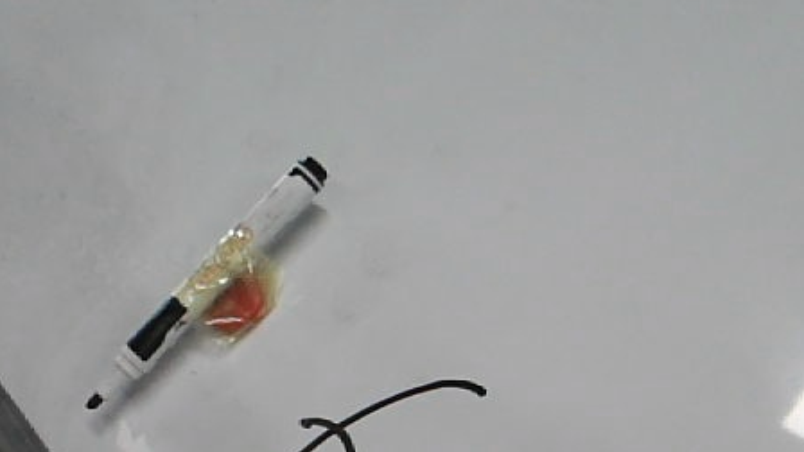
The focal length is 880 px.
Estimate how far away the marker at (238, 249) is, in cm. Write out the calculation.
Actual size: about 14.5 cm
Opposite edges: (86, 405), (321, 165)
Size in pixels = sqrt((321 - 86)^2 + (405 - 165)^2) = 336 px
Distance = focal length * actual size / size in pixels = 880 * 14.5 / 336 = 38.0 cm
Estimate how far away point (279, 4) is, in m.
0.448
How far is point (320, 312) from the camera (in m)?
0.362
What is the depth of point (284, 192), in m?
0.383
